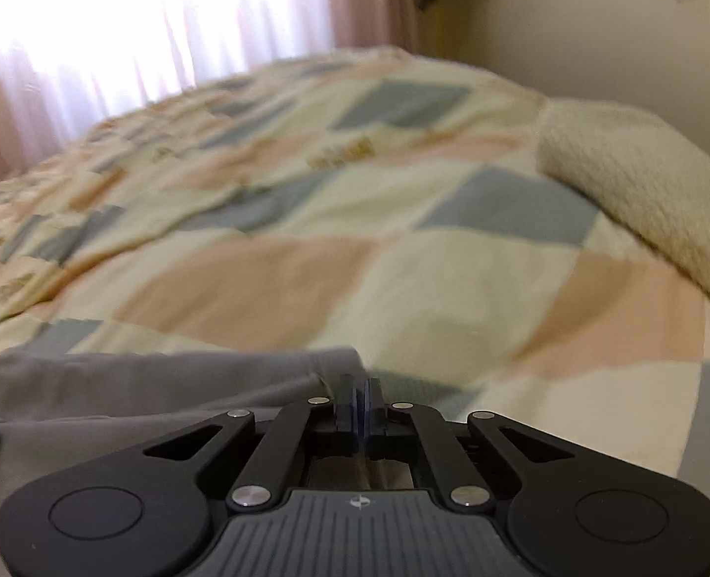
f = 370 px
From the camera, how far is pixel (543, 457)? Pixel (543, 457) has a depth from the camera of 0.069 m.
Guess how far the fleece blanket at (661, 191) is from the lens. The fleece blanket at (661, 191) is at a depth of 0.219 m.
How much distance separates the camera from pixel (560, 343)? In this image, the depth of pixel (560, 343) is roughly 0.206 m.
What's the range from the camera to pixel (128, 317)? From the viewpoint of this photo, pixel (128, 317) is 0.234 m away.
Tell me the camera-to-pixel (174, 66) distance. From where the picture was taken, pixel (174, 66) is about 1.381 m away.
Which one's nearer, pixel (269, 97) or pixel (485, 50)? Between pixel (269, 97) and pixel (485, 50), the lens is nearest to pixel (269, 97).
